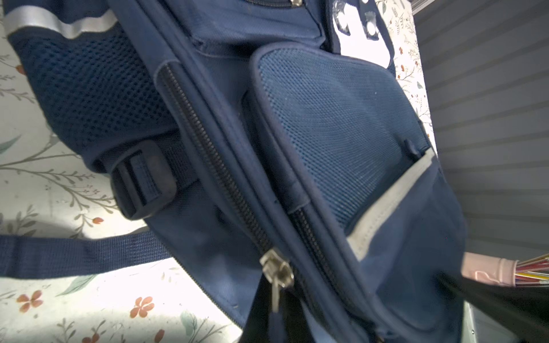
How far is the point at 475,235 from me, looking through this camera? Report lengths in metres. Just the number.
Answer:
0.504
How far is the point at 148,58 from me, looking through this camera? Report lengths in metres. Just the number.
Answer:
0.078
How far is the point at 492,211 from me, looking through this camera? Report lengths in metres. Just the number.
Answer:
0.473
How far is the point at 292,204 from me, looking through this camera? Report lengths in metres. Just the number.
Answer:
0.072
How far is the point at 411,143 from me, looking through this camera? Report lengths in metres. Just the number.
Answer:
0.159
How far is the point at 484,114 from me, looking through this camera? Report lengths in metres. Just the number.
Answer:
0.463
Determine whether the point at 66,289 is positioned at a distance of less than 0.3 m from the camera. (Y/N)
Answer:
Y
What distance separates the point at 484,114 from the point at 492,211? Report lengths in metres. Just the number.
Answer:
0.224
